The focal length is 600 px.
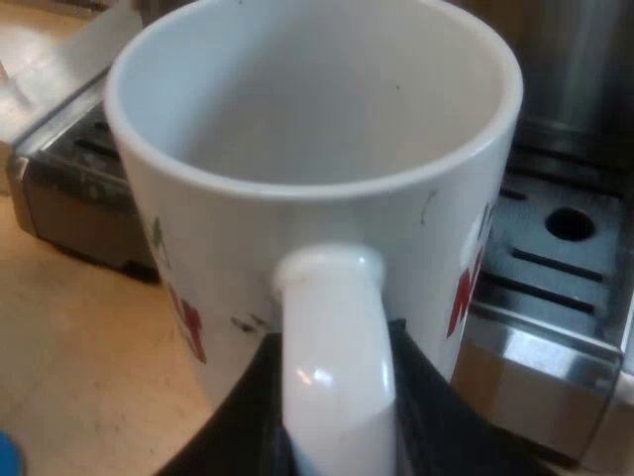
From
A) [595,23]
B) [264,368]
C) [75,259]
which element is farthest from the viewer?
[75,259]

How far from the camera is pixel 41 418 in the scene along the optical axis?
27.5 cm

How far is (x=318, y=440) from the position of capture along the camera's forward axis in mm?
83

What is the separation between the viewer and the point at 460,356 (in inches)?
8.76

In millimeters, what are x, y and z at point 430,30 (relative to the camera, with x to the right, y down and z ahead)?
(25, -53, 147)

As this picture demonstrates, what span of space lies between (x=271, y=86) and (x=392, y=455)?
0.369 feet

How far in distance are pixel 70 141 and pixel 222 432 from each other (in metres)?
0.265

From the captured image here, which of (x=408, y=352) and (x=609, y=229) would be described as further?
(x=609, y=229)

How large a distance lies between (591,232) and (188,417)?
188 mm

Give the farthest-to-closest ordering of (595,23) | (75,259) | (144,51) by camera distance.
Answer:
(75,259), (595,23), (144,51)

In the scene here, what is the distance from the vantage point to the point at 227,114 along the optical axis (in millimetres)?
162

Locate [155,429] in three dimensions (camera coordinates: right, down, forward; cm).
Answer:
(-7.5, 7.9, 26.7)

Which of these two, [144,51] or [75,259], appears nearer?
[144,51]

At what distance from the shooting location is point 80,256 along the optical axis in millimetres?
338

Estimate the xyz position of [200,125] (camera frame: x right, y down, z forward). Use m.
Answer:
(-0.032, -0.032, 0.156)

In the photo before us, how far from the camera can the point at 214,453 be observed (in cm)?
7.1

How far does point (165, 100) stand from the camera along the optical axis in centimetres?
14.4

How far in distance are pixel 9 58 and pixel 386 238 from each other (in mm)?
477

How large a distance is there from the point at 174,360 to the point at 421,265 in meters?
0.198

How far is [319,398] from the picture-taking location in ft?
0.283

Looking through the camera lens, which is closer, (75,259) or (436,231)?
(436,231)

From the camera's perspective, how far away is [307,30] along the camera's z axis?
0.157m

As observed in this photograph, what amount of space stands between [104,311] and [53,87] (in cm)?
12.9
